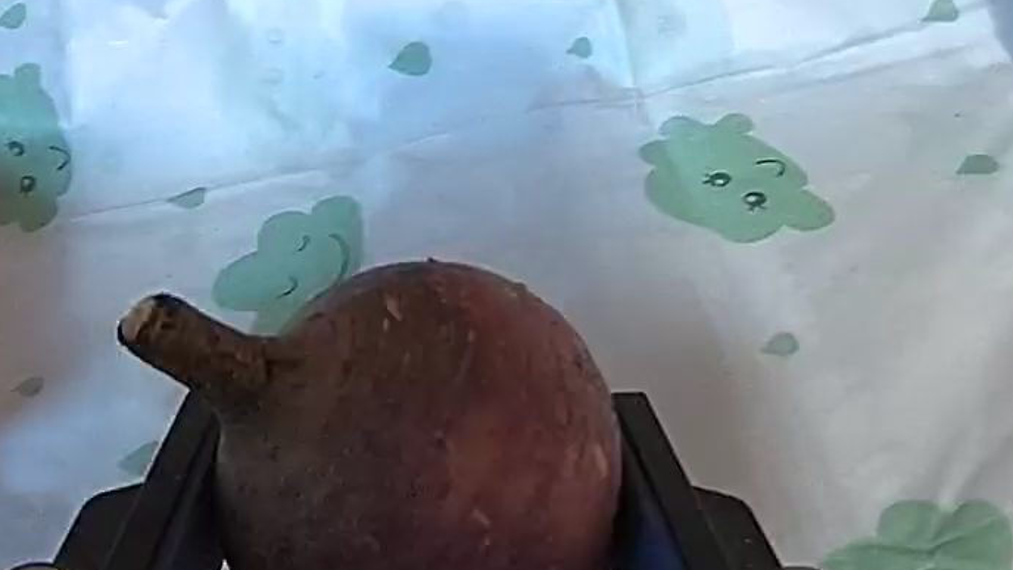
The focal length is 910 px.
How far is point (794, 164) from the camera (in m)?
0.244
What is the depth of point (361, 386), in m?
0.089
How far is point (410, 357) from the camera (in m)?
0.091
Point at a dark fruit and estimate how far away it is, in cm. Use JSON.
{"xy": [418, 452], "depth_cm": 8.5}
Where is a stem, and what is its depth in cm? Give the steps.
Position in the image: (165, 333)
Opposite edges: (134, 305), (263, 392)
Span in the image = √((263 − 134)² + (392 − 305)²) = 156 px
Physical span ≈ 1.6 cm
Distance = focal length × physical span / span in the image = 910 × 1.6 / 156 = 9.3 cm
